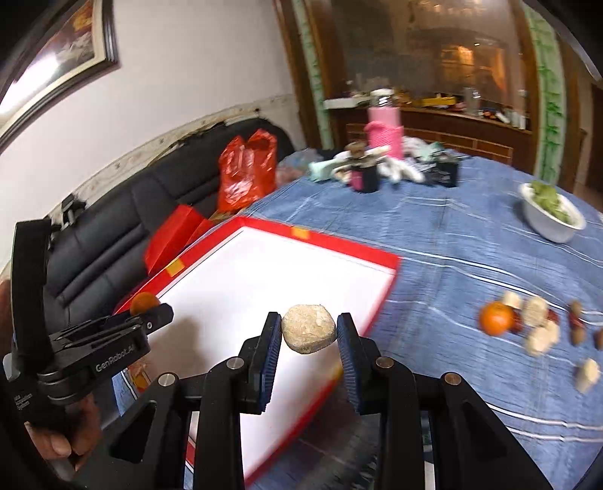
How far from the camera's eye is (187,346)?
20.7 centimetres

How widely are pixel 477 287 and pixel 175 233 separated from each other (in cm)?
85.5

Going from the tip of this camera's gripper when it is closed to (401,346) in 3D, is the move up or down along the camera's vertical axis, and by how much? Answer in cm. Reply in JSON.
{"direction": "down", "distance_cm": 3.7}

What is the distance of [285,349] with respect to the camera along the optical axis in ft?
0.637

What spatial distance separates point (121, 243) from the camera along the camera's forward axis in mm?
809

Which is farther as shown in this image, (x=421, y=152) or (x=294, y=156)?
(x=294, y=156)

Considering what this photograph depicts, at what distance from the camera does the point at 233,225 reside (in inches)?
13.96

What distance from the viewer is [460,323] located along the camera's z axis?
0.180 m

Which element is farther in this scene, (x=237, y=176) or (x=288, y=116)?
(x=288, y=116)

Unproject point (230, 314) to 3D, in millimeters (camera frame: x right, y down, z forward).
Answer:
(-83, 60, 235)

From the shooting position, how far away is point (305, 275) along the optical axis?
26.5 cm

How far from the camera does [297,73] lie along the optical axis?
4.014 feet

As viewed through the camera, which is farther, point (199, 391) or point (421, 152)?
point (421, 152)

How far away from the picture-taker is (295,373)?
6.92 inches

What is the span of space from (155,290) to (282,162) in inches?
41.97

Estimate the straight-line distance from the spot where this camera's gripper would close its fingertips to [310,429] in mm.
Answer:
89

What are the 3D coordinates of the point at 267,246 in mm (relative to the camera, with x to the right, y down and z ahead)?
(-56, -18, 323)

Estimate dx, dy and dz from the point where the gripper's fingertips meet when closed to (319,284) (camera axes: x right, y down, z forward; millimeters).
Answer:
(12, -10, 123)

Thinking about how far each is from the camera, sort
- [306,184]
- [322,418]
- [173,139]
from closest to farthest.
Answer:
[322,418], [306,184], [173,139]

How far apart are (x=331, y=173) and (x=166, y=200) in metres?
0.879

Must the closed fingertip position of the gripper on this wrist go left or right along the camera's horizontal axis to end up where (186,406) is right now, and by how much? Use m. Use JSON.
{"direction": "left", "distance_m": 0.043}

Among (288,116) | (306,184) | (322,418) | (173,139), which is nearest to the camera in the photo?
(322,418)

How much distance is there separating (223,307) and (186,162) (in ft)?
3.585

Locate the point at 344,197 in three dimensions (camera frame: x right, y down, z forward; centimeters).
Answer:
(6.5, -11.0, 39.7)

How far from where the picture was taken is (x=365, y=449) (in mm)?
118

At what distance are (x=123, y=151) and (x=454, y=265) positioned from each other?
144.4 cm

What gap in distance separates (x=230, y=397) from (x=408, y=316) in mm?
181
